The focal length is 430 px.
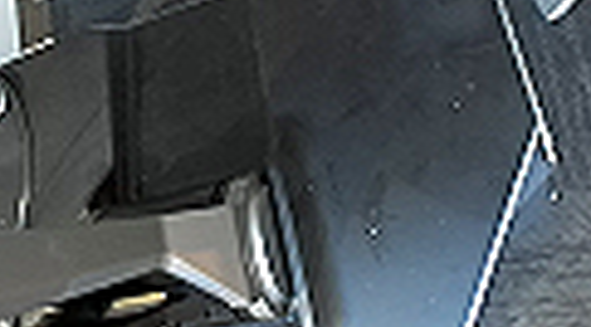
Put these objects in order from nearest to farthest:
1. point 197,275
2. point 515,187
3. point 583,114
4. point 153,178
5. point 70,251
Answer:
point 70,251
point 197,275
point 515,187
point 153,178
point 583,114

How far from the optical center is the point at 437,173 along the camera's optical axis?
0.38 meters

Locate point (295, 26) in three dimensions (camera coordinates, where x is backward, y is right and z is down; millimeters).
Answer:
(-442, 0, -141)

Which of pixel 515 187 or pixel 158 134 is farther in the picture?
pixel 158 134

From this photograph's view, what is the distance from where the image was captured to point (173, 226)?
0.843ft

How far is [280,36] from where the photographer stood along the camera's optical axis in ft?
1.46

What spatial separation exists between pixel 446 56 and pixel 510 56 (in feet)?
0.17

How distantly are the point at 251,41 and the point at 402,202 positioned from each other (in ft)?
0.83

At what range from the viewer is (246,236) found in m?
0.32

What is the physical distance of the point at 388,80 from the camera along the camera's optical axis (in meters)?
0.41

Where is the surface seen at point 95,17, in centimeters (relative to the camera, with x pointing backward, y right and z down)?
(-82.0, -39.6, -29.0)

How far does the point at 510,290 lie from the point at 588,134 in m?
0.25

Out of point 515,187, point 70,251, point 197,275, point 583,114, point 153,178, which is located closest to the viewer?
point 70,251

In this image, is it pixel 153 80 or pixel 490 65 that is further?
pixel 153 80

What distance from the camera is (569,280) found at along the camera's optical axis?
620 millimetres

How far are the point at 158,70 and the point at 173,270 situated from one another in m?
0.33

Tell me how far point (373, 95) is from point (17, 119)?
1.438 ft

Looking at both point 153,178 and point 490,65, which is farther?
point 153,178

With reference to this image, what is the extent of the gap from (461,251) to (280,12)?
0.29 meters

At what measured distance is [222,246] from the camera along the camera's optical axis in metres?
0.29

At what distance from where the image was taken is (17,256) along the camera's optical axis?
157 mm

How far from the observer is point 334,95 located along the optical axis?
1.372 feet

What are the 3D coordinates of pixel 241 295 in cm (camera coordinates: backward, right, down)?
(-30.0, -3.8, 9.4)
